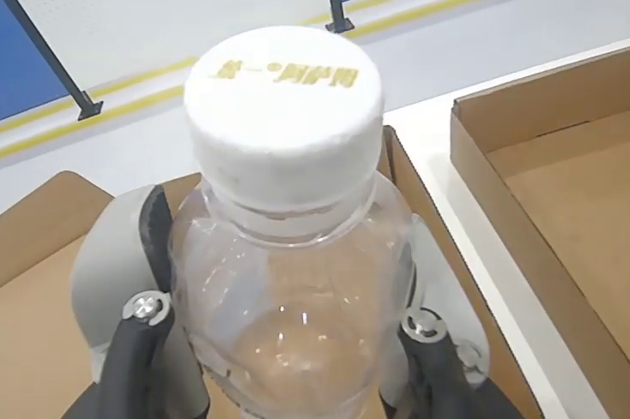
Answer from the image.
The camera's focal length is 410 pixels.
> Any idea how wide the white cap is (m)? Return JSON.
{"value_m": 0.036}
